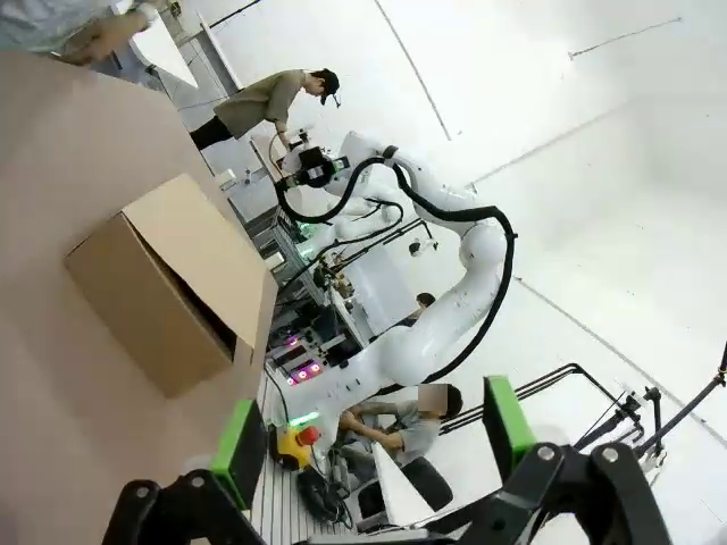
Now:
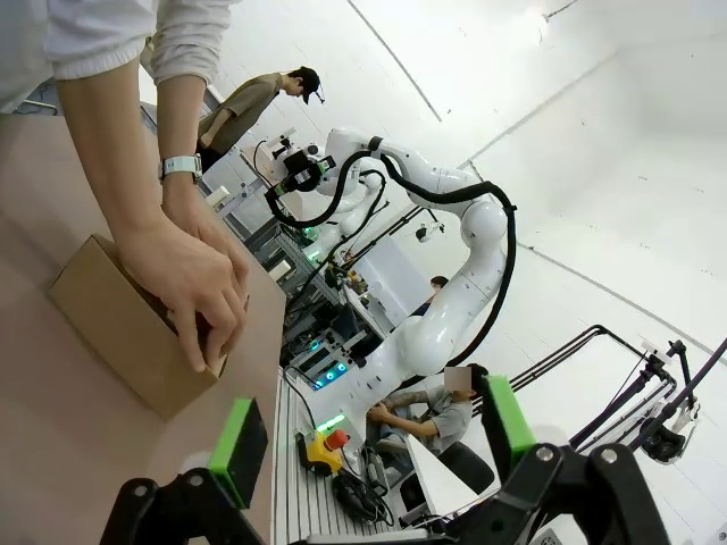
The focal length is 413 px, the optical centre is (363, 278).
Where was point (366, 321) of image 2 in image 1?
[347, 326]
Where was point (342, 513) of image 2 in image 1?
[304, 510]
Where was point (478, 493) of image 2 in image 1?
[436, 510]
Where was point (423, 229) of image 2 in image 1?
[416, 244]
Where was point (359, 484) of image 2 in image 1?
[323, 483]
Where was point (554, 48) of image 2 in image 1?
[574, 86]
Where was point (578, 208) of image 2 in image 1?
[572, 247]
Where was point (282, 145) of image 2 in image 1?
[300, 139]
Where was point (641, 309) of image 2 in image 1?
[619, 354]
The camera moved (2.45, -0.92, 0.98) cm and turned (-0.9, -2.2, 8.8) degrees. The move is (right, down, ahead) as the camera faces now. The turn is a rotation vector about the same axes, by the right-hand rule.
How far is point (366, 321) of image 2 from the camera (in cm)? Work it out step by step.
In image 1: (347, 326)
Lens distortion: small
Without the rotation = (347, 326) rotated by (0.9, 2.2, -8.8) degrees = (370, 320)
Parallax in x = 370 - 366 = 4 px, too small to triangulate
Estimated depth: about 261.0 cm
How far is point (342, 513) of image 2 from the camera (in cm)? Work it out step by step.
In image 1: (304, 510)
Lens distortion: too large to triangulate
Estimated depth: about 78.8 cm
